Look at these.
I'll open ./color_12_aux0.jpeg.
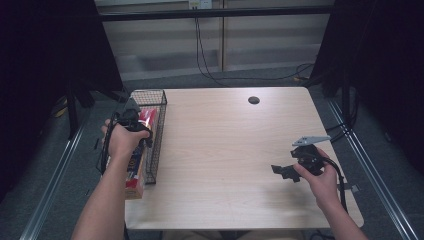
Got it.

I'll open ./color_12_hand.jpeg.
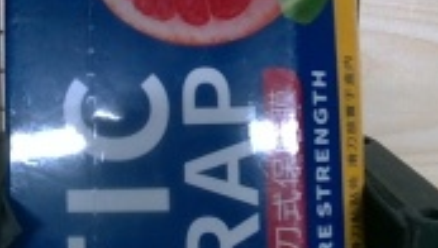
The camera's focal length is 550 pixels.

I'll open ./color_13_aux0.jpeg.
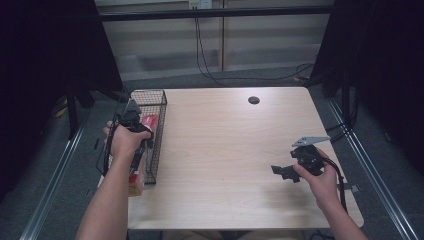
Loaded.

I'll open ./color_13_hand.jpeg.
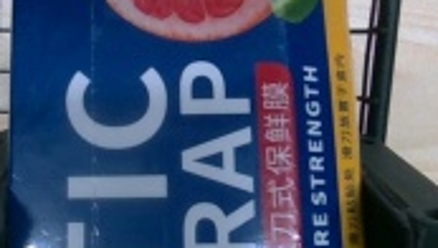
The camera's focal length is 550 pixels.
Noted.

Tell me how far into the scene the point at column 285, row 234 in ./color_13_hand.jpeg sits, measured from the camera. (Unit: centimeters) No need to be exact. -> The depth is 7 centimeters.
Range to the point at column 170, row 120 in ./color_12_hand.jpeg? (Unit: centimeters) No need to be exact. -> Maybe 7 centimeters.
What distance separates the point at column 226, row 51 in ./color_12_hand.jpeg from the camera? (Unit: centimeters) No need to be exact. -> 8 centimeters from the camera.
